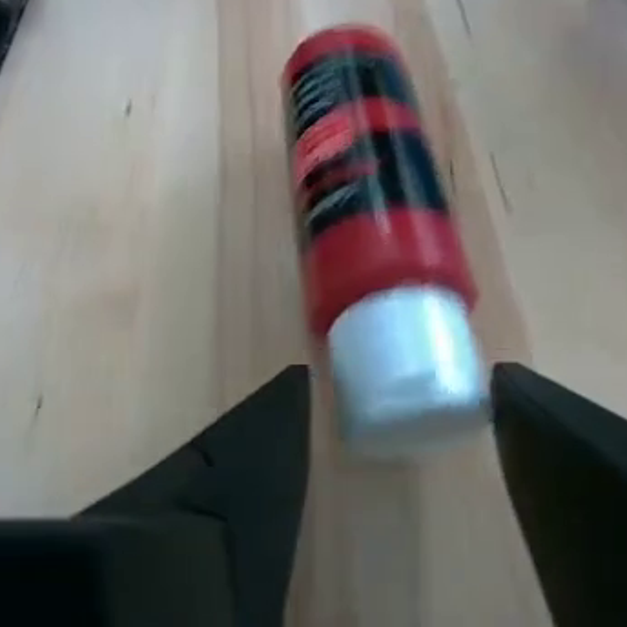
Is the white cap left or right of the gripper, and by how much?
Left 0.3 cm
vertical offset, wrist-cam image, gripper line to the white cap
Up 1.4 cm
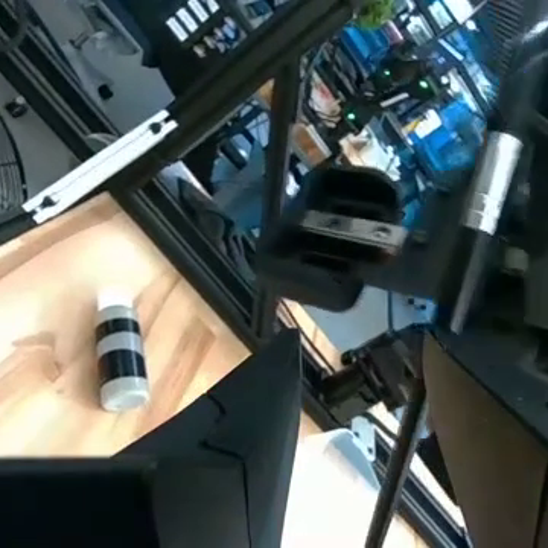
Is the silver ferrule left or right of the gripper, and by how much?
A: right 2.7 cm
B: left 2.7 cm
A
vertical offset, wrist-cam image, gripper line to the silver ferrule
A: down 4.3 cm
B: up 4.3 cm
B
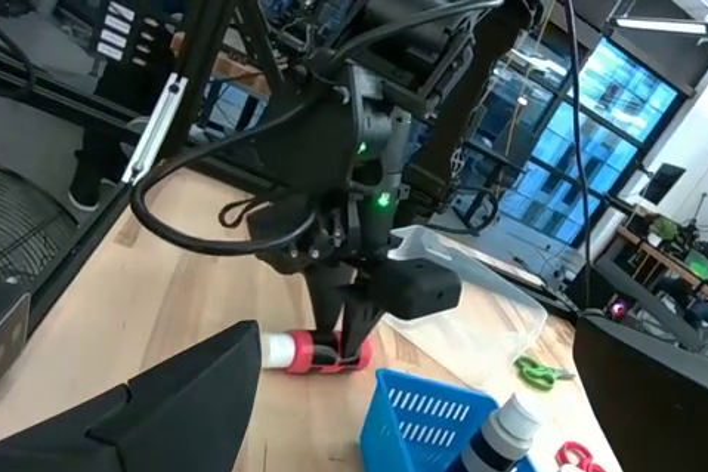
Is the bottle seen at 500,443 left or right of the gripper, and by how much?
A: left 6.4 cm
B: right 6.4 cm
B
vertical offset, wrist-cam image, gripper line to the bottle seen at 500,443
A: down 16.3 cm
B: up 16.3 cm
A
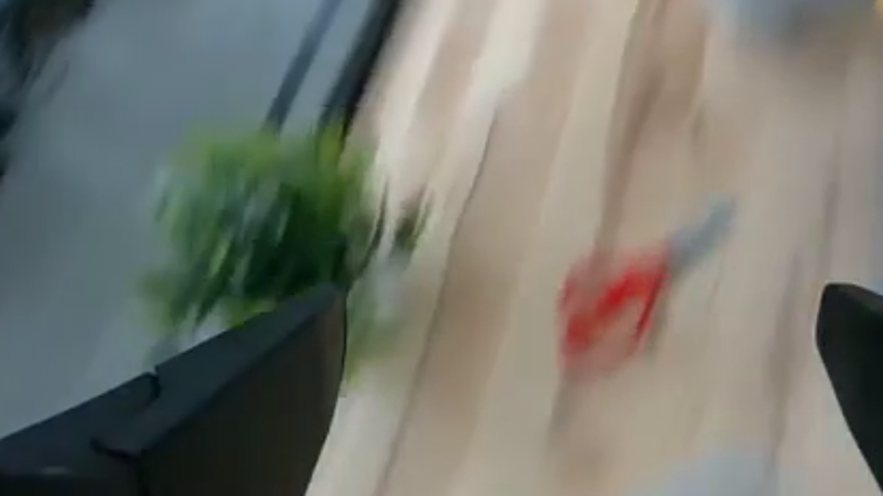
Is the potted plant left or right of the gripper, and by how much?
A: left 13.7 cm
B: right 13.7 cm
A
